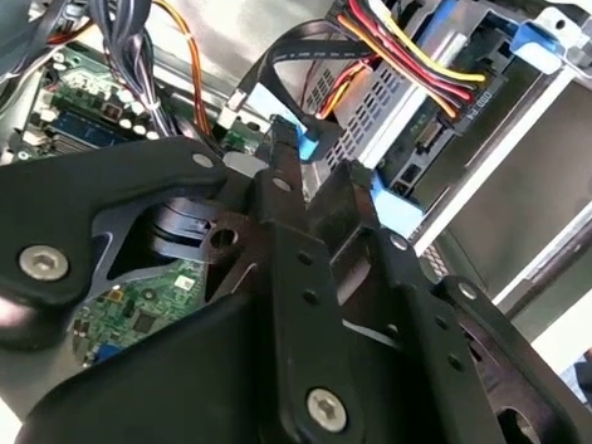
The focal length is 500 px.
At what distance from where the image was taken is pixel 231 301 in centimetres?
8.4

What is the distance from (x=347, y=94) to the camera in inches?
9.88

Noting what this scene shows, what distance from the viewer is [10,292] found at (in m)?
0.061

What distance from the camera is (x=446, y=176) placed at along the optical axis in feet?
0.651

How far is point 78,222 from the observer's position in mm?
76

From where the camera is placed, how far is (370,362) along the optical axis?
8.6 centimetres

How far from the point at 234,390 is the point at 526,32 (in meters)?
0.154

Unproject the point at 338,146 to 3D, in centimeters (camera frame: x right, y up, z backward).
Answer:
(2.0, 3.5, -23.3)

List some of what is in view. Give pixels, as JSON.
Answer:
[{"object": "flat black wire", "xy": [313, 52]}]

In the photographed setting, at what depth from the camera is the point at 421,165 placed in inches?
7.62

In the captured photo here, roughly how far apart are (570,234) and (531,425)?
12.6 cm

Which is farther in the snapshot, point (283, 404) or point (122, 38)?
point (122, 38)

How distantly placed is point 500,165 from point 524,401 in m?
0.204

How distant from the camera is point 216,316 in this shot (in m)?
0.080

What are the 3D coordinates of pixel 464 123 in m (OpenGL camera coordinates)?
(0.058, 0.034, -0.174)

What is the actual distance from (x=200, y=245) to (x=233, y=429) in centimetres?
5.4

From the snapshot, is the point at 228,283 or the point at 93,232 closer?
the point at 93,232

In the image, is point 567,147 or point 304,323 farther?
point 567,147
